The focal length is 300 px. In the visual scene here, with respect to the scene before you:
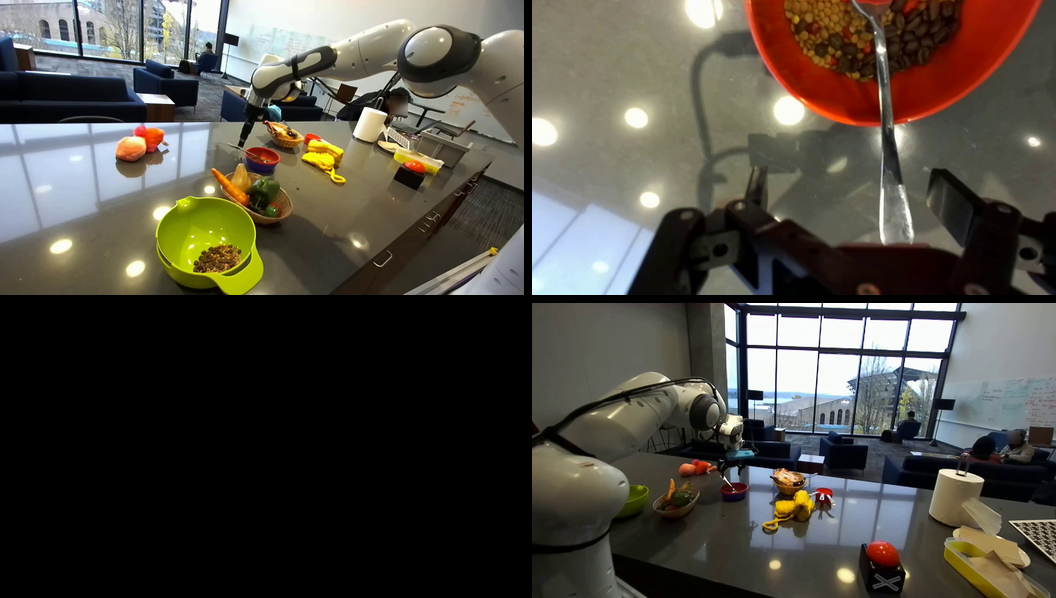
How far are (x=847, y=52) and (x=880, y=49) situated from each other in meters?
0.02

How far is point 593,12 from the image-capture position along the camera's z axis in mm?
185

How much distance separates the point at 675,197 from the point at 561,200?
96mm

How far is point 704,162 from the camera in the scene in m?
0.24

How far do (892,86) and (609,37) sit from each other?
183 millimetres

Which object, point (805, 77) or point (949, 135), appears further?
point (949, 135)

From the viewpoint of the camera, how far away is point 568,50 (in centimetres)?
19.5

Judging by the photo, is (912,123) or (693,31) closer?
(693,31)

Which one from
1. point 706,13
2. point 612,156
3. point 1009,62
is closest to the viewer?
point 706,13

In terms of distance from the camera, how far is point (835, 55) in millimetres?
190

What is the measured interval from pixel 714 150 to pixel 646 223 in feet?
0.33

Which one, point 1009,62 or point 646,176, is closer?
point 1009,62

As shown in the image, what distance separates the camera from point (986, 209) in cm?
11.6

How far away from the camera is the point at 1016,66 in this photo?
0.21 m

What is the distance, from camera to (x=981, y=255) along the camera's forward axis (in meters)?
0.08

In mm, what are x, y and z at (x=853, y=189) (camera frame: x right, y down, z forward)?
(51, 36, 256)

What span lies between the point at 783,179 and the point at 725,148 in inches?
2.10

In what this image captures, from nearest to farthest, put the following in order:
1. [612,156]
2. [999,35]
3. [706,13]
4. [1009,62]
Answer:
[999,35], [706,13], [1009,62], [612,156]

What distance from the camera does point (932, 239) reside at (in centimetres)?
28.8

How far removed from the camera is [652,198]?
0.25 m

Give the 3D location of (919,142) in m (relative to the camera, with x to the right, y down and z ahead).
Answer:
(0.099, -0.004, 0.237)

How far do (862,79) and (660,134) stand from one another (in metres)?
0.15

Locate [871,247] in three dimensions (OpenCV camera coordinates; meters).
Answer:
(0.025, 0.032, 0.097)
